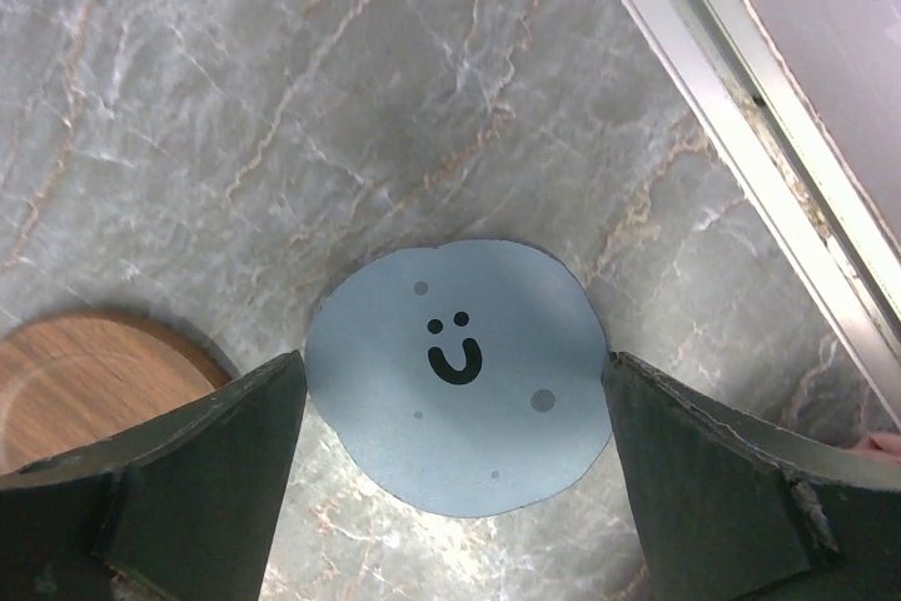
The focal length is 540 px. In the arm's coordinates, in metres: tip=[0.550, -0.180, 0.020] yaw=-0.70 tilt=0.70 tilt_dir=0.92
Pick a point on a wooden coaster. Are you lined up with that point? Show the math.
Wooden coaster: pixel (91, 369)
Where the gripper would land, going straight down: (453, 361)
Error right in the image ≈ -0.105 m
Error up in the image ≈ -0.004 m
Image right, in the arm's axes = (cos(yaw), sin(yaw)) = (cos(-0.70), sin(-0.70)) = (0.765, -0.644)
Image up, in the arm's axes = (-sin(yaw), cos(yaw)) = (0.644, 0.765)
Move = error right · image right + error up · image up = -0.105 · (0.765, -0.644) + (-0.004) · (0.644, 0.765) = (-0.083, 0.065) m
New position = tip + move = (0.550, -0.180) + (-0.083, 0.065) = (0.467, -0.115) m
Distance to move = √((-0.083)² + 0.065²) = 0.105 m
Lined up (within 0.02 m)? 0.105 ≥ 0.02, so no
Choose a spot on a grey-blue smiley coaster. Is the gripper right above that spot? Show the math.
Grey-blue smiley coaster: pixel (456, 337)
Where the gripper would land, going straight down: (453, 361)
Error right in the image ≈ 0.001 m
Error up in the image ≈ 0.007 m
Image right, in the arm's axes = (cos(yaw), sin(yaw)) = (cos(-0.70), sin(-0.70)) = (0.765, -0.644)
Image up, in the arm's axes = (-sin(yaw), cos(yaw)) = (0.644, 0.765)
Move = error right · image right + error up · image up = 0.001 · (0.765, -0.644) + 0.007 · (0.644, 0.765) = (0.005, 0.005) m
New position = tip + move = (0.550, -0.180) + (0.005, 0.005) = (0.555, -0.175) m
Distance to move = √(0.005² + 0.005²) = 0.007 m
Lined up (within 0.02 m)? 0.007 < 0.02, so yes
